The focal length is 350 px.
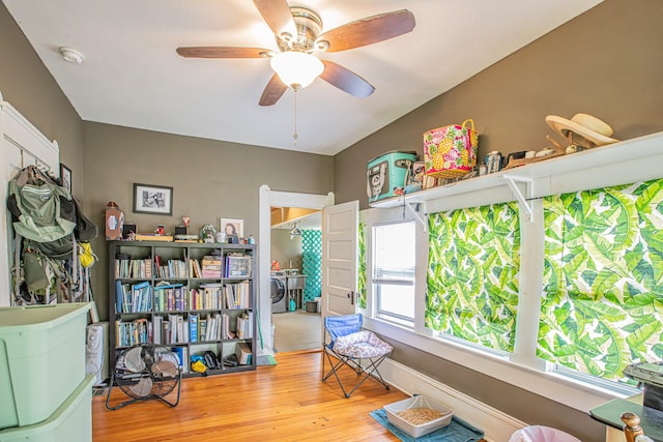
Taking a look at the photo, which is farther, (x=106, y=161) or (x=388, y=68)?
(x=106, y=161)

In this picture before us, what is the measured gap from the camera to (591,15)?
194 cm

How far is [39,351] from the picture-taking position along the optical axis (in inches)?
44.3

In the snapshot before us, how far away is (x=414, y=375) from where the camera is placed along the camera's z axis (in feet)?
10.4

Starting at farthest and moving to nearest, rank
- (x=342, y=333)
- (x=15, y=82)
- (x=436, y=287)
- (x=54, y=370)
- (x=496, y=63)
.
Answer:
(x=342, y=333) → (x=436, y=287) → (x=496, y=63) → (x=15, y=82) → (x=54, y=370)

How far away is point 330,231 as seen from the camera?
4.64 meters

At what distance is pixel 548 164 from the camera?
1.87 meters

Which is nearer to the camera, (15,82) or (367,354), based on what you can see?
(15,82)

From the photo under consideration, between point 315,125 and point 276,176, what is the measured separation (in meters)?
1.10

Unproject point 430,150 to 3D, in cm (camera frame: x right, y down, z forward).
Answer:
(74, -53, 261)

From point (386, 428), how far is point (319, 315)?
16.7ft

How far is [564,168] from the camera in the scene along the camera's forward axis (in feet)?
6.40

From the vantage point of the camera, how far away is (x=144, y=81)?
9.10ft

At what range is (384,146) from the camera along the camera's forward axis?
3.78 meters

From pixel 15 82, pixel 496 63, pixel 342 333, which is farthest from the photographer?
pixel 342 333

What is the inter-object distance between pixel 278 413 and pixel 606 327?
2.43 metres

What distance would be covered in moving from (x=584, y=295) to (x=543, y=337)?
36cm

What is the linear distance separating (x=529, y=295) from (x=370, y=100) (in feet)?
6.63

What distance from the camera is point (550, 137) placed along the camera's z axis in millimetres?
2119

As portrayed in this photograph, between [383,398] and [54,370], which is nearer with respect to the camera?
[54,370]

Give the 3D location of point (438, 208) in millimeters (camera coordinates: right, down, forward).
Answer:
(908, -105, 2961)

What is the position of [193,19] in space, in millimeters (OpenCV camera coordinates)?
(-803, -1172, 2029)

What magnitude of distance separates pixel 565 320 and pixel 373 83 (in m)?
2.12
